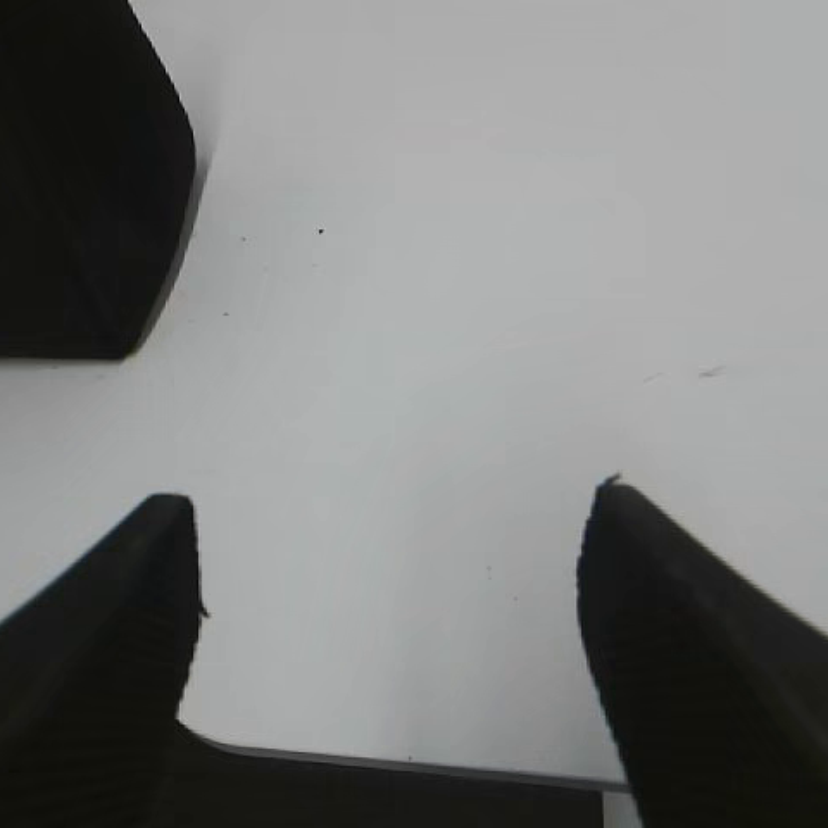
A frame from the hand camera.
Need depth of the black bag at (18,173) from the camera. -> 33.4 cm
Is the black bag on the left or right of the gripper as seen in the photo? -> Left
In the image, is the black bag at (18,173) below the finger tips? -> No
